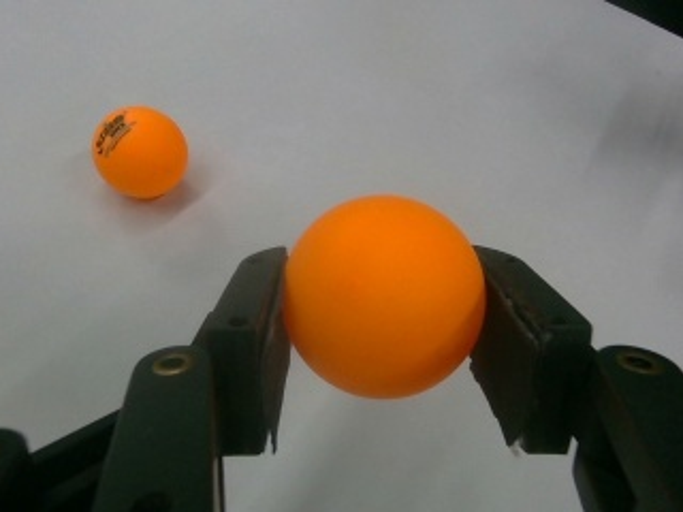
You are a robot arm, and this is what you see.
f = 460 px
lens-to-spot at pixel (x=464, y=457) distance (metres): 0.180
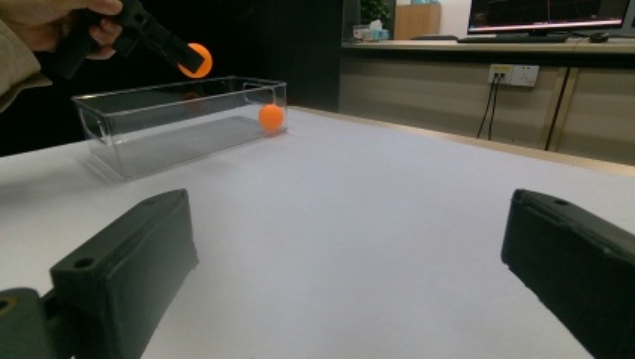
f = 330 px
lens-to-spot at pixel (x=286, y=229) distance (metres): 0.271
